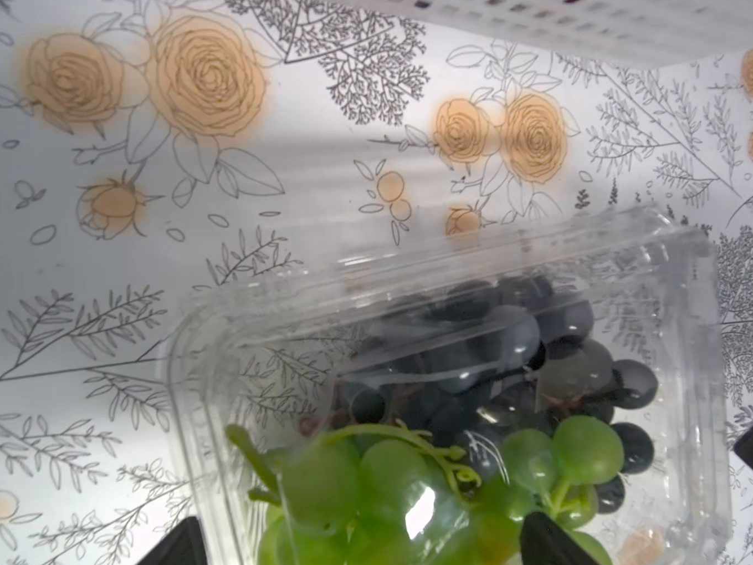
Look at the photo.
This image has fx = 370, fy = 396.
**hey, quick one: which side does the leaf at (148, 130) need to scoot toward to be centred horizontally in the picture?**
Right.

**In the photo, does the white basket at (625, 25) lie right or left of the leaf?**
Right.

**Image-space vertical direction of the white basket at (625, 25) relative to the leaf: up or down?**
Up.

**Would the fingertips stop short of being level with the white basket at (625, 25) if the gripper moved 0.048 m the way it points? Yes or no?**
Yes.

